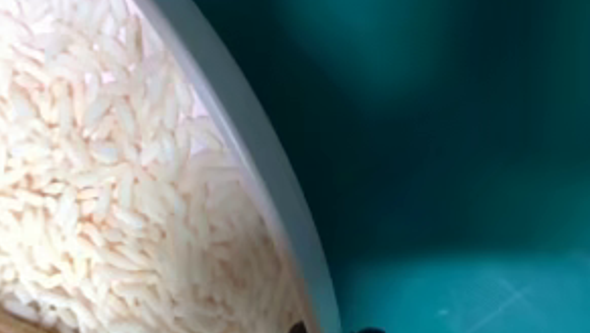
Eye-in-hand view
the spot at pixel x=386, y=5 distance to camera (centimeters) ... 9.4
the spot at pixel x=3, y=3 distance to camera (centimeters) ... 10.9
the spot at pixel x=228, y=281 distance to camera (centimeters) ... 10.9
